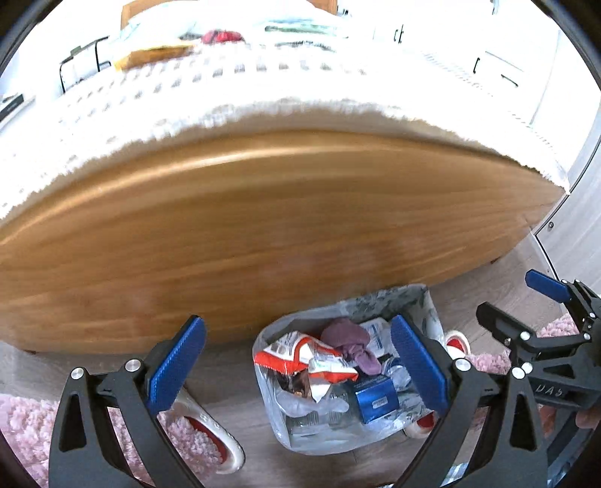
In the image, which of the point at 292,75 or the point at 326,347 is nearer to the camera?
the point at 292,75

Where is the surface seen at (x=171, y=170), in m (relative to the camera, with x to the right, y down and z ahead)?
(-0.060, -0.039, 0.093)

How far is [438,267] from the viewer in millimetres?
312

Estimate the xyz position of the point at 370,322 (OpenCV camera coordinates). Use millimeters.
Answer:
(126, 122, 374)

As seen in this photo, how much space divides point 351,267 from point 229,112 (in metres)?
0.175

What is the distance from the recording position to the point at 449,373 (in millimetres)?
61

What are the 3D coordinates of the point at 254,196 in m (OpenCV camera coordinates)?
(-0.023, -0.030, 0.119)

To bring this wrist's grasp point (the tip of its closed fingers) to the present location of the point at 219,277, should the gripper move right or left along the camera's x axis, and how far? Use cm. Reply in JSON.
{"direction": "left", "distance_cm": 6.2}

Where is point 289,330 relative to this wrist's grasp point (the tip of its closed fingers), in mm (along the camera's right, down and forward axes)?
(-11, 69, 165)

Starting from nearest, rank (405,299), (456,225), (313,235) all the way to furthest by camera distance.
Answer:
(313,235) → (456,225) → (405,299)

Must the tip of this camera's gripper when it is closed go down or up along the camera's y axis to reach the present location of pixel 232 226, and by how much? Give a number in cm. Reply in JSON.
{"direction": "up", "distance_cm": 5.0}

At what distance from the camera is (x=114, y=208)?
94 mm

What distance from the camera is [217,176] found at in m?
0.103

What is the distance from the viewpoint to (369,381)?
299 mm

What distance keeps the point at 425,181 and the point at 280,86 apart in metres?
0.117

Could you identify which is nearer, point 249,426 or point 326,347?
point 326,347

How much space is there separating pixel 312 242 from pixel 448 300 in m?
0.506

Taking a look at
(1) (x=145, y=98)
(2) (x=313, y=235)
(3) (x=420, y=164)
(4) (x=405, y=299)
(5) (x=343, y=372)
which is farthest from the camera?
(4) (x=405, y=299)

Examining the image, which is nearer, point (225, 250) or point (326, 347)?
point (225, 250)

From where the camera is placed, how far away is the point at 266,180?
113mm

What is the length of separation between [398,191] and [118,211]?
0.174 meters

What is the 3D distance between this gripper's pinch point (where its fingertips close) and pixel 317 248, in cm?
6.2

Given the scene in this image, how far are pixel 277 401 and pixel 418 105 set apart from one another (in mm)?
321

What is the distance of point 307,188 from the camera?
0.125 m

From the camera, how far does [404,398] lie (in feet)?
0.922

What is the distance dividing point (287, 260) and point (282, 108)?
0.375 ft

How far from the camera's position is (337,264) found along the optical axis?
20.8 centimetres
